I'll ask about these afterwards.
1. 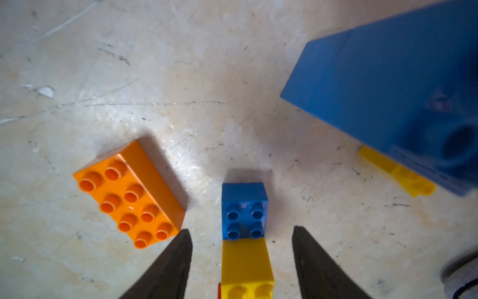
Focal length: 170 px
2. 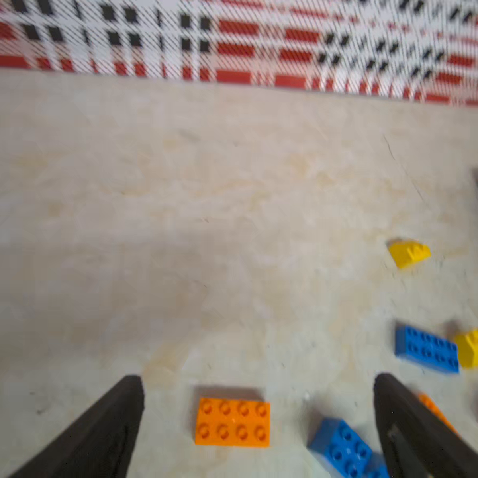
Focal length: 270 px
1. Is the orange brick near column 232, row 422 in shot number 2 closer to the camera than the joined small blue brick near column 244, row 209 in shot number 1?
no
